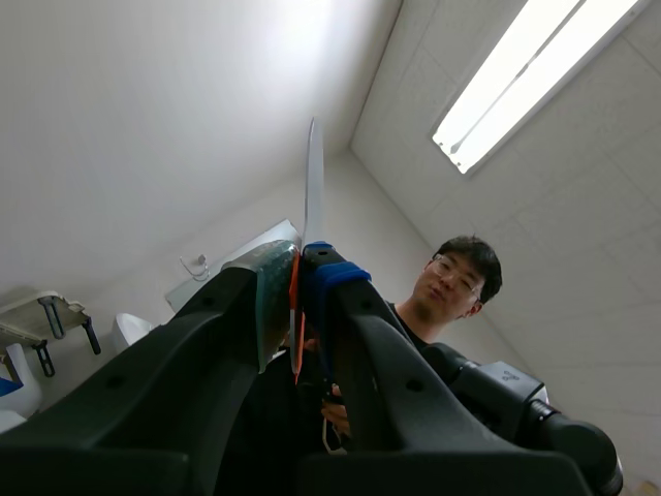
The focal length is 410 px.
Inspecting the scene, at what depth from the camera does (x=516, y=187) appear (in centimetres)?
190.6

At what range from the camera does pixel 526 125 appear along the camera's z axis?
1.673m

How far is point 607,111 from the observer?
137.5cm

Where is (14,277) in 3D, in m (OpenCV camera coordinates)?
(-1.382, 0.136, 1.709)

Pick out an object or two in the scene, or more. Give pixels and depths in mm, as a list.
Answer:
- ceiling strip lamp (527, 83): 1557 mm

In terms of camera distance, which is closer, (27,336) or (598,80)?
(598,80)

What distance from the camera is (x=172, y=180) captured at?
1898 millimetres

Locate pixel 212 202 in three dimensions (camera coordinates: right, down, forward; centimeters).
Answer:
(-72.2, -25.4, 234.0)

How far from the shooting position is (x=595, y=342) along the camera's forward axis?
2069mm

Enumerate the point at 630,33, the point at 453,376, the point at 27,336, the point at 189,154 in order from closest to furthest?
the point at 453,376
the point at 630,33
the point at 189,154
the point at 27,336

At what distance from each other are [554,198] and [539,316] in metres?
0.846

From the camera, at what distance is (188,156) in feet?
5.936

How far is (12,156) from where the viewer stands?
122.0cm

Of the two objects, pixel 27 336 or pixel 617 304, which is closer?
pixel 617 304

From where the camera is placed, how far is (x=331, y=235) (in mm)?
2856

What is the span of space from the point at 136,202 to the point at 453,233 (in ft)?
5.928

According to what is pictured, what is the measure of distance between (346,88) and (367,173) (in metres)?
0.887

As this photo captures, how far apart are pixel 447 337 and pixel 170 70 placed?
2212 mm
